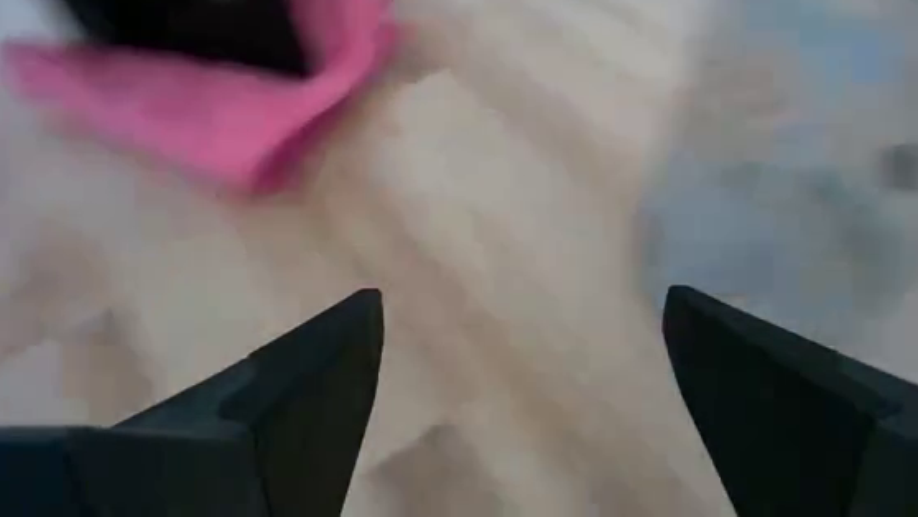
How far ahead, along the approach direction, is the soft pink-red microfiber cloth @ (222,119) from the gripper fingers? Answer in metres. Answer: About 0.149 metres.
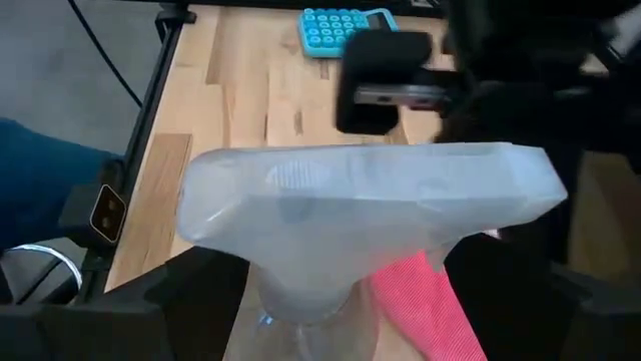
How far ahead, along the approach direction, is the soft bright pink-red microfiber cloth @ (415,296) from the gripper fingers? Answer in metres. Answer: About 0.151 metres.
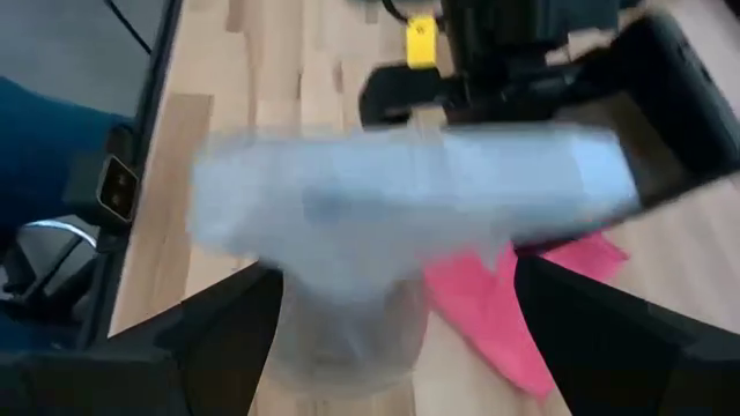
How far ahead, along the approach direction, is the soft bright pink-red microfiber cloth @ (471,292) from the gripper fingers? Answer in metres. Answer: About 0.173 metres.
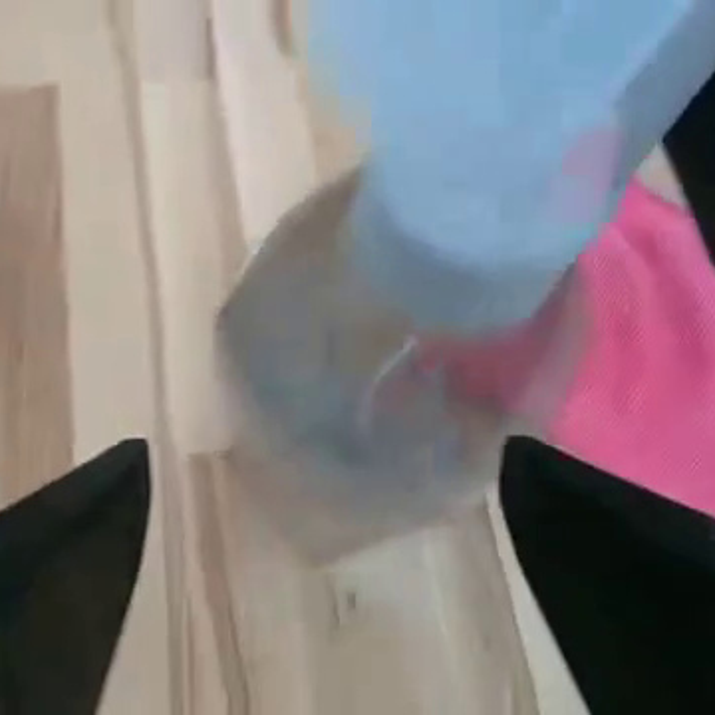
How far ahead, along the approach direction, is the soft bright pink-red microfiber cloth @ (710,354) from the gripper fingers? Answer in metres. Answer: About 0.177 metres.
